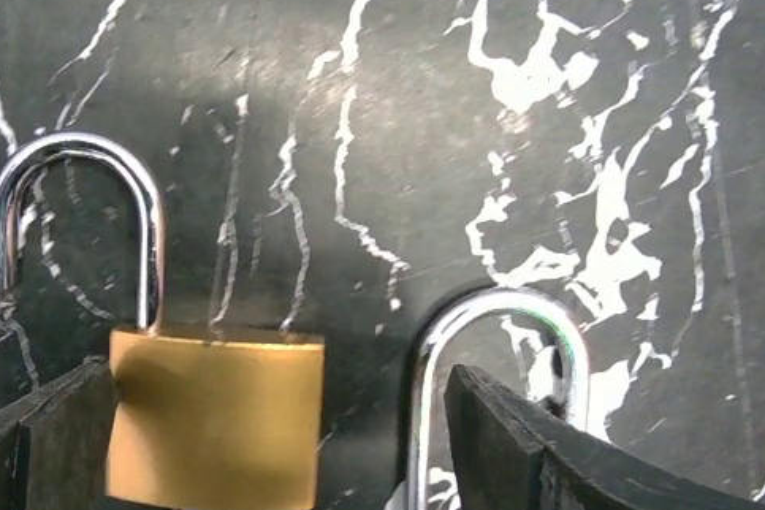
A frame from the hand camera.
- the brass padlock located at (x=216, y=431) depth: 15 cm
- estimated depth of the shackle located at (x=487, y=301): 17 cm
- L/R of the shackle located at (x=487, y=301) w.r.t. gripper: right
